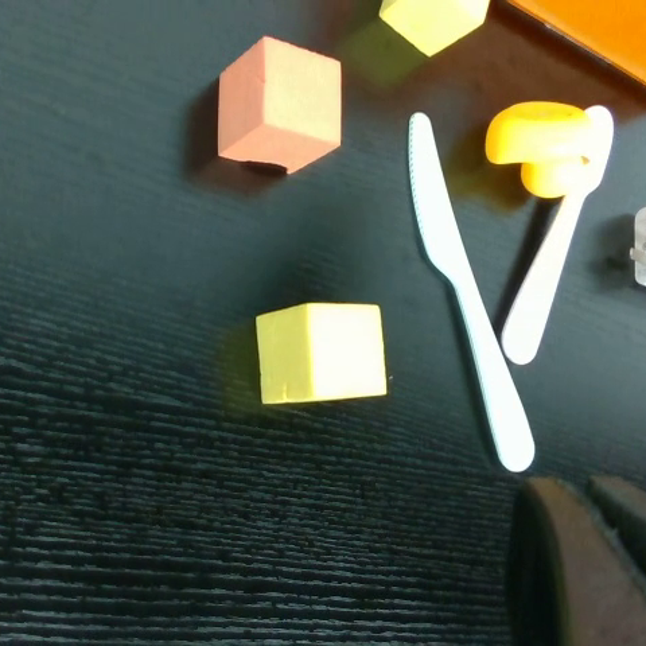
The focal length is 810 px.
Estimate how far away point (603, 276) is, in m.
0.480
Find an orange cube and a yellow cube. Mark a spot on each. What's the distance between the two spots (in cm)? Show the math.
Orange cube: at (279, 106), depth ~ 31.9 cm
Yellow cube: at (320, 349), depth ~ 31.2 cm
Offset across the image ~ 9.6 cm
Depth offset = 31.9 - 31.2 = 0.7 cm
Distance = sqrt(offset across the image**2 + depth offset**2) = sqrt(9.6**2 + 0.7**2) = 9.6 cm
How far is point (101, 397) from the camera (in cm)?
30.1
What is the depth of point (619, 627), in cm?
7.6
